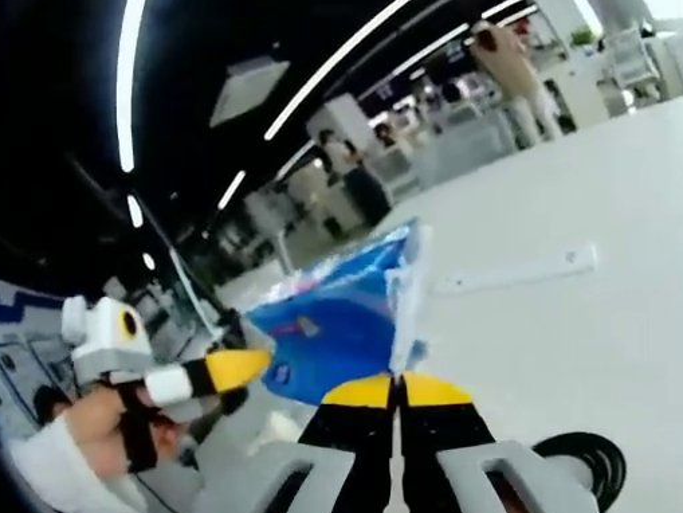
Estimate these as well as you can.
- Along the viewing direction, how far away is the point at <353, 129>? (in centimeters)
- around 363.3cm
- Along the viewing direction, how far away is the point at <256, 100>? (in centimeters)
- around 319.0cm
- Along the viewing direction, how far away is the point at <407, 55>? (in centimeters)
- around 350.8cm
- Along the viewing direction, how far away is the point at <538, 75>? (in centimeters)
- around 186.1cm
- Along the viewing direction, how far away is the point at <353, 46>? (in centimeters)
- around 348.5cm
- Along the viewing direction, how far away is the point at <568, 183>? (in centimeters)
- around 43.2cm
